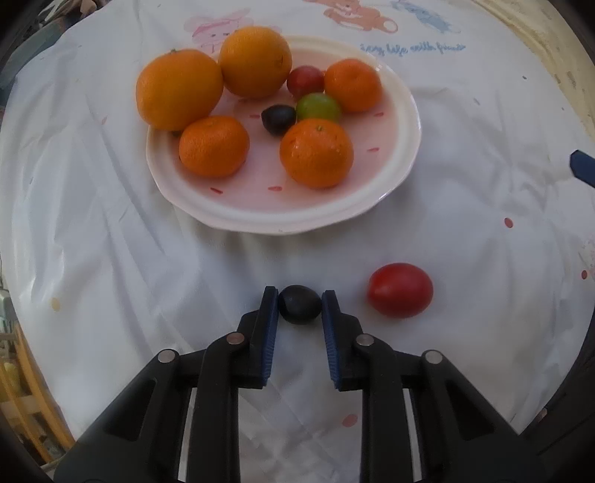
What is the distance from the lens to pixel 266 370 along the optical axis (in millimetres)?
70

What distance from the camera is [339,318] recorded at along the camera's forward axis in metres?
0.093

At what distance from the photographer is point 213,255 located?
123 millimetres

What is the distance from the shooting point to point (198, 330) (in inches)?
4.32

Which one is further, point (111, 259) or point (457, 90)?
point (457, 90)

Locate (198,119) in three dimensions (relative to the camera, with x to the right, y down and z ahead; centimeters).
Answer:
(-6.4, -7.6, 12.2)

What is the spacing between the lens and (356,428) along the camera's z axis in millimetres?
101

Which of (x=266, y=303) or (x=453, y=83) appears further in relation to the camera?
(x=453, y=83)

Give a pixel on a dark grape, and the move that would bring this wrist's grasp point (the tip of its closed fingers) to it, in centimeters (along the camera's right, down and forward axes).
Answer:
(299,304), offset (0.1, -0.2, -2.0)

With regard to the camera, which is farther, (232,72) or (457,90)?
(457,90)

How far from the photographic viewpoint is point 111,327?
3.83 inches

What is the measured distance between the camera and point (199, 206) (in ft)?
0.380

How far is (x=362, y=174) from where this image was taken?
13.6cm

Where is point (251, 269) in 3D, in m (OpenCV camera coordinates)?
(-0.027, 0.018, 0.129)

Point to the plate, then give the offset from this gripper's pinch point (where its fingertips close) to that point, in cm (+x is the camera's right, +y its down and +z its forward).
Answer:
[366,170], offset (4.3, -7.7, 0.6)

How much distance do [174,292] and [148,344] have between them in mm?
37

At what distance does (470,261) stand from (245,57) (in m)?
0.211

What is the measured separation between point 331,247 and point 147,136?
14.9 cm

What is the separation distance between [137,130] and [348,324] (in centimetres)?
20.4
